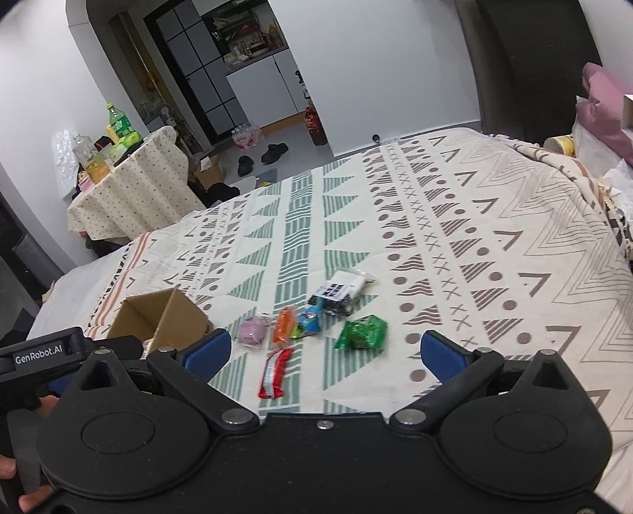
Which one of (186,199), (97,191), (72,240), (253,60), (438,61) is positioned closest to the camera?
(97,191)

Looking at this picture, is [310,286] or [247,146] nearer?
[310,286]

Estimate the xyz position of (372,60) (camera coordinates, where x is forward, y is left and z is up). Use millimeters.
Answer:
(1245, -243, 1021)

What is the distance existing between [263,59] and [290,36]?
1301 mm

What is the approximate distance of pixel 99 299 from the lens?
2.324 feet

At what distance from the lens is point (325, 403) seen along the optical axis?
298 millimetres

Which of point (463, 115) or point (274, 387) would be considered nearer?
point (274, 387)

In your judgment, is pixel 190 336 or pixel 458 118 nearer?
pixel 190 336

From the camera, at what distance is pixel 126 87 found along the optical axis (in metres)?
2.220

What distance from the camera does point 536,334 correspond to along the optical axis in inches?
9.80

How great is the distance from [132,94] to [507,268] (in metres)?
3.567

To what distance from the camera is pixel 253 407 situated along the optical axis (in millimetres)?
323

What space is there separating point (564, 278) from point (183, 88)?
3701 millimetres

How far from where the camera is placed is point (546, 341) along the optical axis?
23.8 cm

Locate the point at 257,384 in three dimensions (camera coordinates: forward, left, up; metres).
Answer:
(0.346, 0.086, -0.158)

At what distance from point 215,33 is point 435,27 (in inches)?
93.89

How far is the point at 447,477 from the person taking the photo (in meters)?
0.038

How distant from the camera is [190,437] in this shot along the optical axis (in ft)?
0.151

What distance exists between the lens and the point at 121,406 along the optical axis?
1.96 inches

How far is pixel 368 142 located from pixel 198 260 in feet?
4.231

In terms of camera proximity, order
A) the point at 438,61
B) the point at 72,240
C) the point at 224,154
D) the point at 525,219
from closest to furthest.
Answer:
the point at 525,219 → the point at 438,61 → the point at 72,240 → the point at 224,154

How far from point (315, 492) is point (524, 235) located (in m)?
0.420

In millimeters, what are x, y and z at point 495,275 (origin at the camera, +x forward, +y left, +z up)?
(325, -213, -20)
